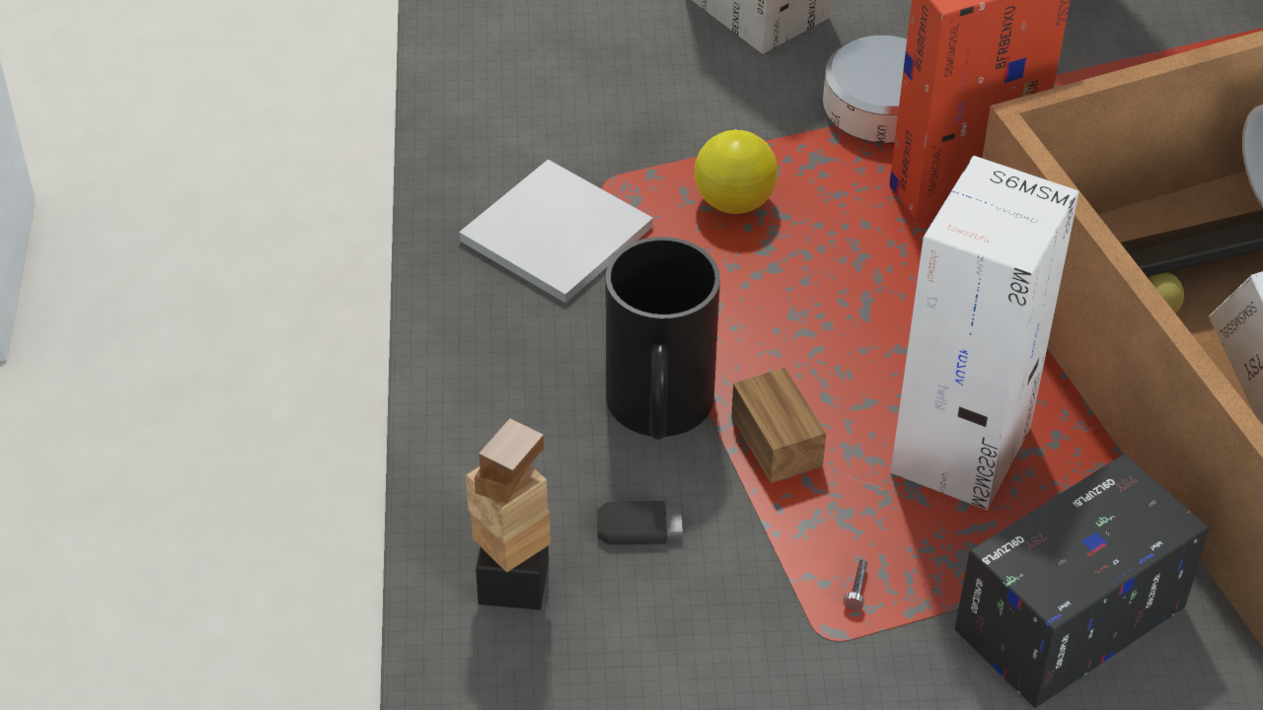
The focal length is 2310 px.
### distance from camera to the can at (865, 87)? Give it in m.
1.62m

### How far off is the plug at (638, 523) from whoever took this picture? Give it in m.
1.39m

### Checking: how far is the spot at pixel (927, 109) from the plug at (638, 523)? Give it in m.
0.34m

